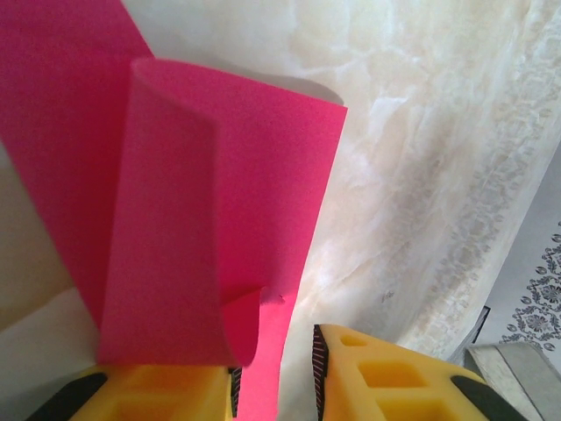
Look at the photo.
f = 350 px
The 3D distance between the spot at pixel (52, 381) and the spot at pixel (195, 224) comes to 1.5 inches.
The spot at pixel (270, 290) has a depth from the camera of 3.8 inches.
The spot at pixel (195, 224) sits 2.7 inches from the camera.
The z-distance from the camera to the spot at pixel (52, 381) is 2.4 inches.
